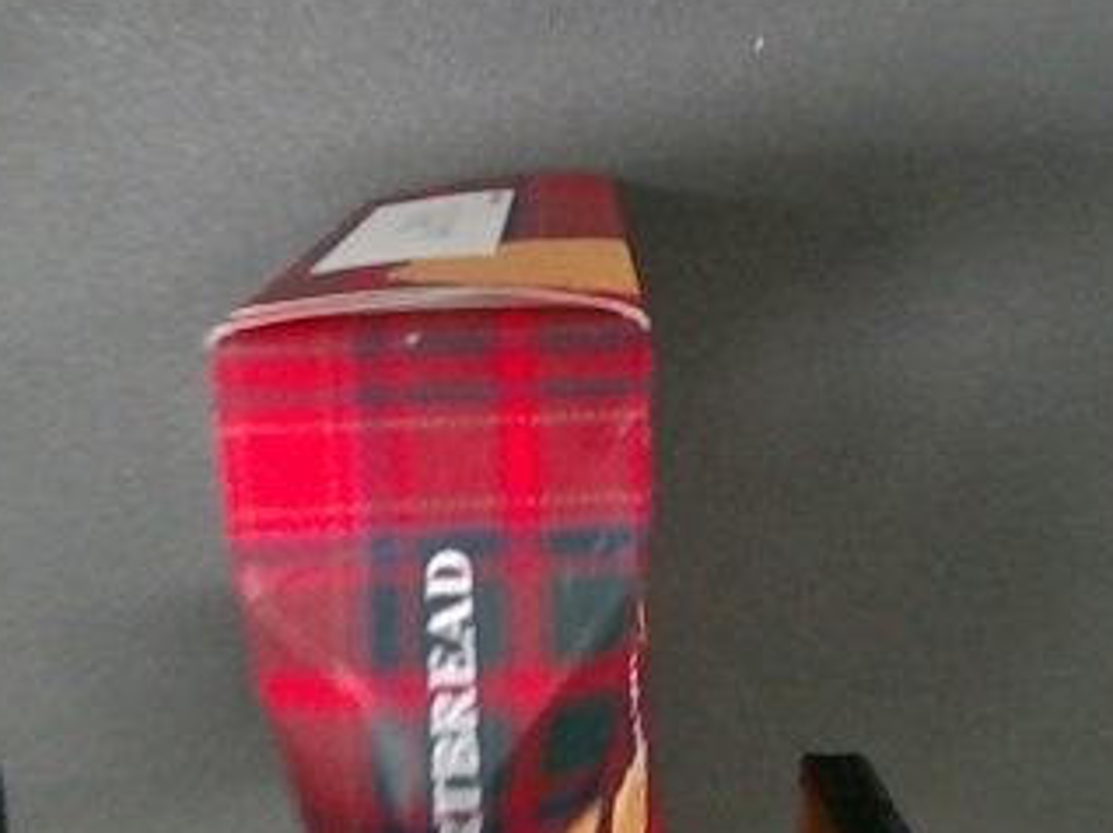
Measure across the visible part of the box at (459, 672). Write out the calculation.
True size ≈ 3.9 cm
Opposite edges: (255, 683), (647, 663)
Apparent size = √((647 − 255)² + (683 − 663)²) = 393 px
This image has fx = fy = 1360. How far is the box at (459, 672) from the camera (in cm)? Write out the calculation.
Distance from the camera = focal length × true size / apparent size = 1360 × 3.9 / 393 = 13.5 cm
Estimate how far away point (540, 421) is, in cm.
13.0
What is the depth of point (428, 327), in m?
0.13
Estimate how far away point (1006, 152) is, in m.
0.22
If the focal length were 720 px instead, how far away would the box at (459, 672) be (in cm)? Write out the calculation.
Distance from the camera = focal length × true size / apparent size = 720 × 3.9 / 393 = 7.1 cm
